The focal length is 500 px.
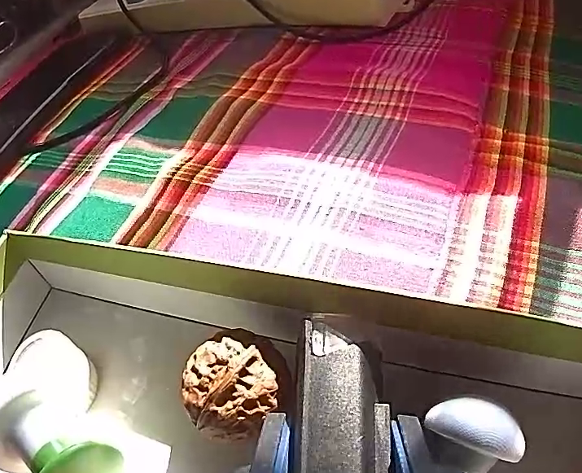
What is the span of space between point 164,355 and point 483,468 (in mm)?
102

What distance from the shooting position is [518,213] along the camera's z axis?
167 millimetres

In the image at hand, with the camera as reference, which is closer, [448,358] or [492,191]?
[448,358]

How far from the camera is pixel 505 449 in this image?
0.096m

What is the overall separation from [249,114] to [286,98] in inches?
0.78

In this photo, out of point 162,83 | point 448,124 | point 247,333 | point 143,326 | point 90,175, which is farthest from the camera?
point 162,83

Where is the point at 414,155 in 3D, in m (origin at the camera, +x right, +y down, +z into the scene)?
(0.049, -0.033, 0.197)

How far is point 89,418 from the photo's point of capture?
0.145m

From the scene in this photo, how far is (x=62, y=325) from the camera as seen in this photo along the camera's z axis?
0.173 m

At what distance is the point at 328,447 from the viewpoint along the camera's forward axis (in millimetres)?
99

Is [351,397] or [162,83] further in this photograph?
[162,83]

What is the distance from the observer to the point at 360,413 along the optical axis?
0.341ft

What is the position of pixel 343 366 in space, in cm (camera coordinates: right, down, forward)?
(1.2, 3.0, 11.1)

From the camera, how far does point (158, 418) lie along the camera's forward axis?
0.140 meters

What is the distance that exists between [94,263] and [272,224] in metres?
0.066

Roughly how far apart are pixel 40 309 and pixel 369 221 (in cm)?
13.2

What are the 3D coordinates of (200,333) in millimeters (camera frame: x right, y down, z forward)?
(-29, 30, 156)

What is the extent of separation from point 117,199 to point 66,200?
0.033 m

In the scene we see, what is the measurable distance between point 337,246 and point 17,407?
0.377 feet

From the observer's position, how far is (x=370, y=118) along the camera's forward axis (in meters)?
0.221

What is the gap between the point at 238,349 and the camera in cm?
12.4

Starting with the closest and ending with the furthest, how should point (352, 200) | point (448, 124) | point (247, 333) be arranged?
point (247, 333) → point (352, 200) → point (448, 124)
